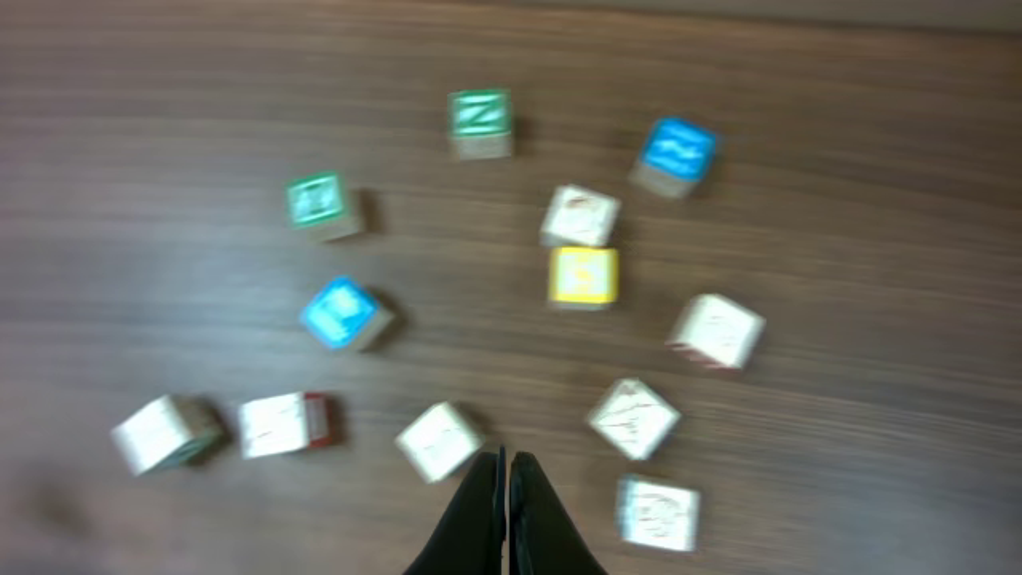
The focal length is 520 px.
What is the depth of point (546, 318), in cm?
30.9
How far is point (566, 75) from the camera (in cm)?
34.1
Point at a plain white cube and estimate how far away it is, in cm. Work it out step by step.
Pixel: (633, 417)
Opposite edges: (606, 395), (660, 440)
Span in the image = sqrt((660 - 606)**2 + (440 - 395)**2) = 70 px
Real span ~ 3.5 cm
Depth = focal length * real span / span in the image = 520 * 3.5 / 70 = 26.0 cm
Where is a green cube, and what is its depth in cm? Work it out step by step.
Pixel: (481, 106)
Opposite edges: (479, 90), (483, 158)
Span in the image = sqrt((483 - 479)**2 + (158 - 90)**2) = 68 px
Real span ~ 4.0 cm
Depth = focal length * real span / span in the image = 520 * 4.0 / 68 = 30.6 cm
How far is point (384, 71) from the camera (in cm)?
35.1
